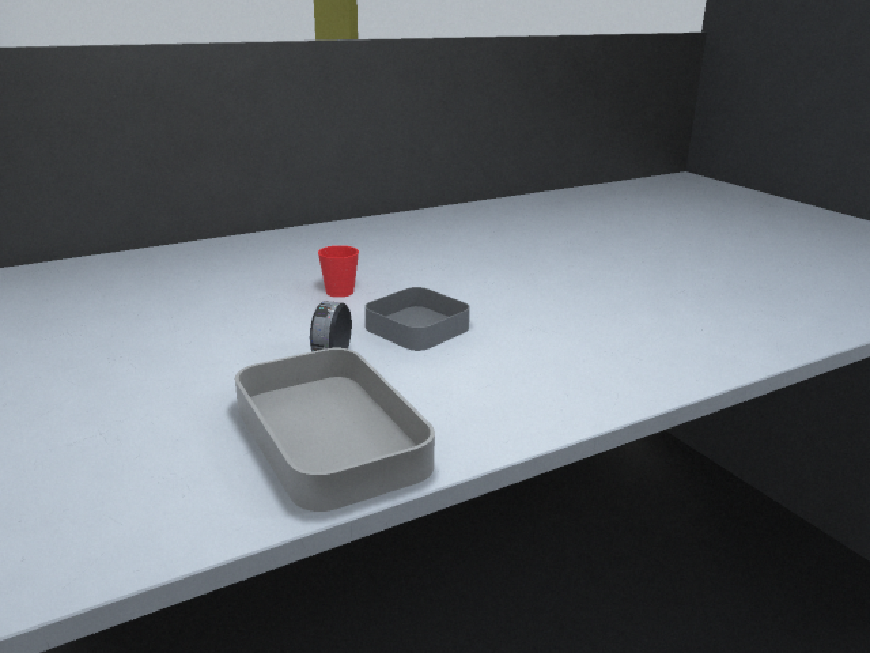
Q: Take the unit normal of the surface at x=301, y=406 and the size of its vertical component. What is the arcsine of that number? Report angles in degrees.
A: 90°.
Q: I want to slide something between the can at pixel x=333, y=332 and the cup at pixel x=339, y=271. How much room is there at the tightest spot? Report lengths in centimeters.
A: 17.9 cm.
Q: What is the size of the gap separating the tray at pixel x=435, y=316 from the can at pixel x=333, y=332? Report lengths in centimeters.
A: 5.4 cm.
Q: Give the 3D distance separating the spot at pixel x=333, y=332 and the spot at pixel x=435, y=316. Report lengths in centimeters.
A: 24.1 cm.
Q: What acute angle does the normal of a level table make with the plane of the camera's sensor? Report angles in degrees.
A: 24°.
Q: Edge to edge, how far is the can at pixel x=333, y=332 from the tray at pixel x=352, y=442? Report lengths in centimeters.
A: 1.6 cm.
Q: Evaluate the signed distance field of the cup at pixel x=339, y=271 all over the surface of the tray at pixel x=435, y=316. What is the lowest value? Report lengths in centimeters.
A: 10.5 cm.
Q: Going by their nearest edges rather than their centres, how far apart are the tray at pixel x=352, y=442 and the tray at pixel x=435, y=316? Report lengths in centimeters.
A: 12.1 cm.
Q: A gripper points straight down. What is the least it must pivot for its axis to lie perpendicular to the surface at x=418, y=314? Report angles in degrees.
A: 0°.
